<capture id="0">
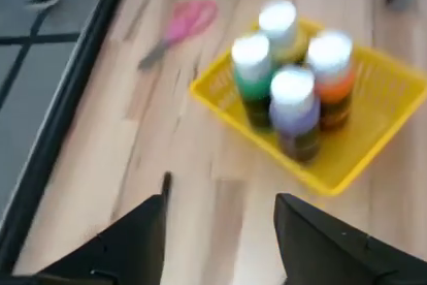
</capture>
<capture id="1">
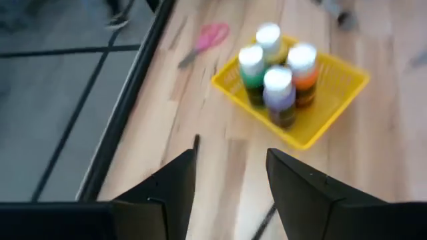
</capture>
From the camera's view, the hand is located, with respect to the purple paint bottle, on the left.
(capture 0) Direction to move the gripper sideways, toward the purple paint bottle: right.
